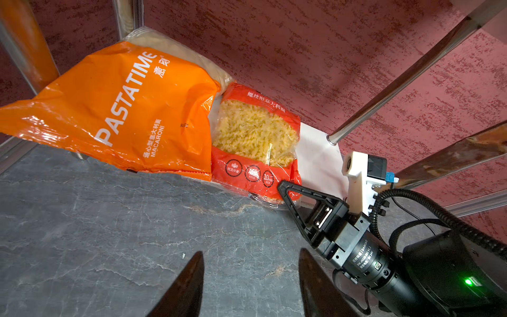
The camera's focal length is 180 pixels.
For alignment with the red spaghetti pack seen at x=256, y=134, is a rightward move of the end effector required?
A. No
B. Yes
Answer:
B.
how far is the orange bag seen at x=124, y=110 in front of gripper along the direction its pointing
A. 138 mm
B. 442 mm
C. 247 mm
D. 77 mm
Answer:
A.
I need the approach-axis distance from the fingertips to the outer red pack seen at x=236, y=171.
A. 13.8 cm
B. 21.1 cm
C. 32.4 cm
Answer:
A.
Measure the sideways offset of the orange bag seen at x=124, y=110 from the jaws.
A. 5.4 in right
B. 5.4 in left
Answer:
B.
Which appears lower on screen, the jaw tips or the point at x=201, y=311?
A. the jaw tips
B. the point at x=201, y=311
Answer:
B.
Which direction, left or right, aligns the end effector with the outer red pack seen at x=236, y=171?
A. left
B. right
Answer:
A.
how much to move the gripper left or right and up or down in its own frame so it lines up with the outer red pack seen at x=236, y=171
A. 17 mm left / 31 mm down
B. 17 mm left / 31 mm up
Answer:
A.
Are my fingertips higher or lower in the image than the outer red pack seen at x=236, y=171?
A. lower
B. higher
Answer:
A.
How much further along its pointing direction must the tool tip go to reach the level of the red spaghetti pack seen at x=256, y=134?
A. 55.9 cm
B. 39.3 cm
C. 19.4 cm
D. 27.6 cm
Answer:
C.
